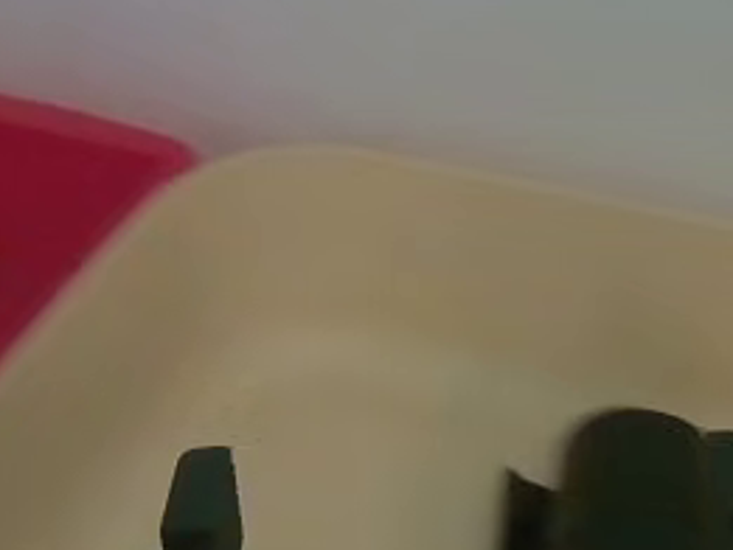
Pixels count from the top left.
### camera to pixel 358,231 distance pls
I need it in mm.
360

### camera to pixel 116,68 distance pls
I need it in mm.
417

### camera to pixel 529,46 distance pls
I need it in mm.
358

### camera to pixel 703,136 distance pls
I need it in mm.
355

### camera to pixel 214,113 distance pls
I need it in mm.
414

### camera to pixel 346,133 distance pls
I need it in mm.
402

### Depth to pixel 473,141, please. I need it in mm.
387

